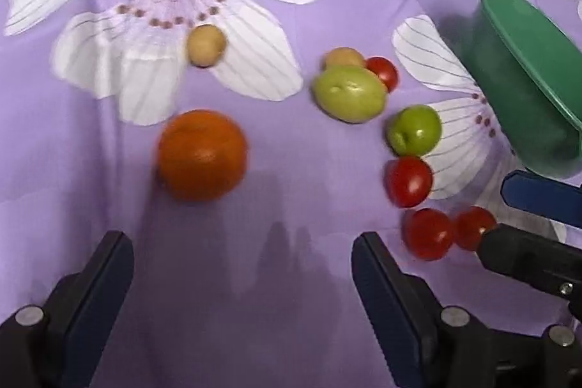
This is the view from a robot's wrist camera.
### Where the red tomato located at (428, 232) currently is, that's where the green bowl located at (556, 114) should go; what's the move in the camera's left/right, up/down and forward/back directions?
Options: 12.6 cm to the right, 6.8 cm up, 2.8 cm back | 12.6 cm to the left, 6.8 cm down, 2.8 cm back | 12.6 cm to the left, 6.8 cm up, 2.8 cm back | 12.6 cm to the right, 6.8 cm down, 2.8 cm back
12.6 cm to the left, 6.8 cm down, 2.8 cm back

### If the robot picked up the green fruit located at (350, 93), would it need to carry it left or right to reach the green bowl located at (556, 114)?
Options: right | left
right

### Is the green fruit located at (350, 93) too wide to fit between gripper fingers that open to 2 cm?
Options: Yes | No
Yes

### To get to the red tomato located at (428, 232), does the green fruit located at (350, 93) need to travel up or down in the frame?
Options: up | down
down

